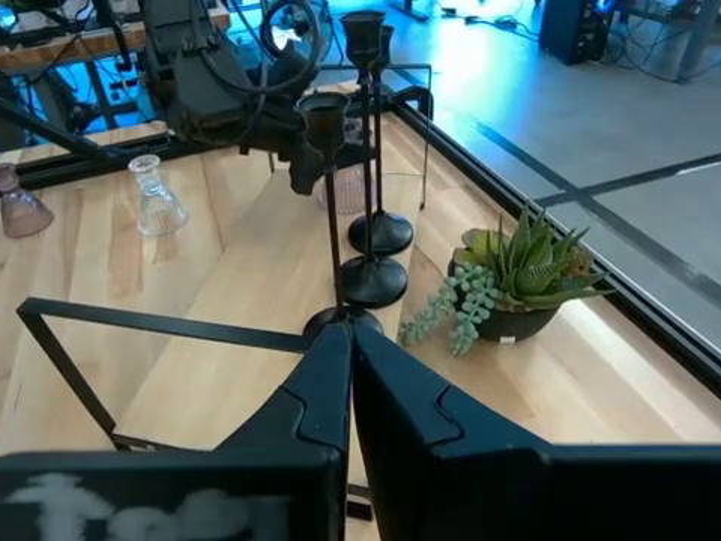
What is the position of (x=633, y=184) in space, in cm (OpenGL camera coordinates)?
(116.6, 37.3, -222.3)

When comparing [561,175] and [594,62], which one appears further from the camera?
[594,62]

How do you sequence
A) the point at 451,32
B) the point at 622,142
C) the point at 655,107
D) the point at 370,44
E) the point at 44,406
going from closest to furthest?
1. the point at 370,44
2. the point at 44,406
3. the point at 622,142
4. the point at 655,107
5. the point at 451,32

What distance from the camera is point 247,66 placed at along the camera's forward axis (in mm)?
466

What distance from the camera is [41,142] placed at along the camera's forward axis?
2.877 ft

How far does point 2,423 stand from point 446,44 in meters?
4.094

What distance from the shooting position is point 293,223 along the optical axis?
1.817 feet

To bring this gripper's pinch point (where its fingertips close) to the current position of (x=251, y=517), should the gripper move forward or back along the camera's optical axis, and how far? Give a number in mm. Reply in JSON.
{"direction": "back", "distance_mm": 76}

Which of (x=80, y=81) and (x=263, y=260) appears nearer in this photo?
(x=263, y=260)

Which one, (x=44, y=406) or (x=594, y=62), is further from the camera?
(x=594, y=62)

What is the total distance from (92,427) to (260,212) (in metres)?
0.291

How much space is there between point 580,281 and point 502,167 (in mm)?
2109

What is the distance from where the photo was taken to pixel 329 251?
0.511 m

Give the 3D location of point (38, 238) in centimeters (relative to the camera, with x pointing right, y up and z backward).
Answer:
(-44.5, 4.5, -63.1)

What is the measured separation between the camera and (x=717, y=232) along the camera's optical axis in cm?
194.5

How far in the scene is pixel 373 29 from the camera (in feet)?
1.085

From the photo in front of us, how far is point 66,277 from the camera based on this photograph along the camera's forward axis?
1.844 feet

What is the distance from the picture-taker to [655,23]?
3325 mm

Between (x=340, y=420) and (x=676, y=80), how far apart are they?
145.44 inches

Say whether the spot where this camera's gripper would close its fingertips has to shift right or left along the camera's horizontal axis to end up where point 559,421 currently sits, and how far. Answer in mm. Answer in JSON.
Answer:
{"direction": "right", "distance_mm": 157}

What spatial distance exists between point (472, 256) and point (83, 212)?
555mm

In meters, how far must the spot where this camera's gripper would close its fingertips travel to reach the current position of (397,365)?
0.027

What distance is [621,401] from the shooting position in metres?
0.418

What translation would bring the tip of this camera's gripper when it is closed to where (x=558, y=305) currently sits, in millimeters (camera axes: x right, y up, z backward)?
(156, -9, -295)

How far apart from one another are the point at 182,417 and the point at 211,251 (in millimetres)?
272

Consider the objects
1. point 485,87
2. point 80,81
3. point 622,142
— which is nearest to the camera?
point 80,81

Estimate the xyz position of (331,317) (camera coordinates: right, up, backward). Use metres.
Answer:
(-0.027, -0.041, -0.426)
